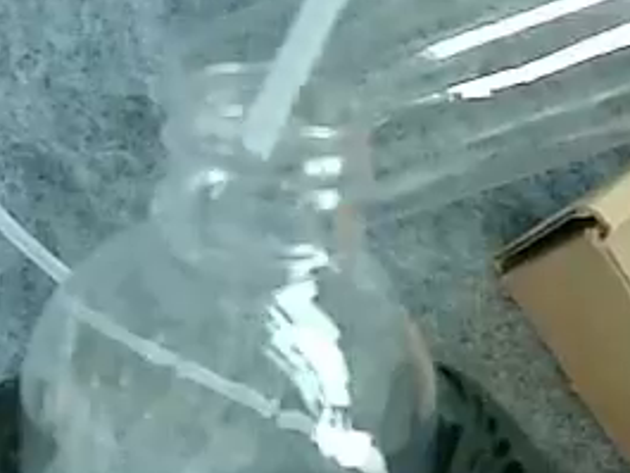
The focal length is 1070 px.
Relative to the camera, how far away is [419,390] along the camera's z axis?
115mm

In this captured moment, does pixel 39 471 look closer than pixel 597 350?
Yes

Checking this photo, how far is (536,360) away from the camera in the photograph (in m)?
0.20

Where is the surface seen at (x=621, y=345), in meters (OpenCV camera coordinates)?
(0.050, 0.018, 0.178)

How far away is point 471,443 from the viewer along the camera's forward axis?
0.11m

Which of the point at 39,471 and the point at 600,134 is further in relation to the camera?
the point at 600,134

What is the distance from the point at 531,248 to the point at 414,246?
0.90 inches

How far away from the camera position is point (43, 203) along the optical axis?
192 mm

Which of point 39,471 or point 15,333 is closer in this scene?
point 39,471

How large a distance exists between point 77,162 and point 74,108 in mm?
11

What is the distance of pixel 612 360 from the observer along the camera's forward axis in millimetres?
184

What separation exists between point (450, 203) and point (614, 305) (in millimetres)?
44

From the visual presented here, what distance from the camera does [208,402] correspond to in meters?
0.11

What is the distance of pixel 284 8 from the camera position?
210mm

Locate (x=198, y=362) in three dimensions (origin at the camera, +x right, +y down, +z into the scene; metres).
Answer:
(-0.012, 0.013, 0.113)

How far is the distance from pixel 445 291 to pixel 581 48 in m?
0.06

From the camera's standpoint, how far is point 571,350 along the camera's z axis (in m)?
0.20
